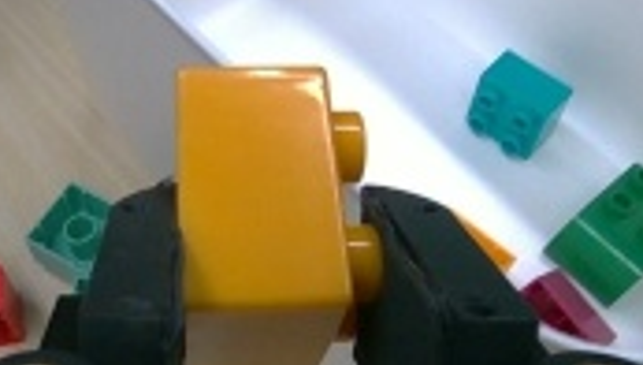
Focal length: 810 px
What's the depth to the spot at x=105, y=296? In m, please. ~0.075 meters.
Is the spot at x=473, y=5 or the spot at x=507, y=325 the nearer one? The spot at x=507, y=325.
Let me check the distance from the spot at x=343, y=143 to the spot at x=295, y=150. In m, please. ~0.010 meters.
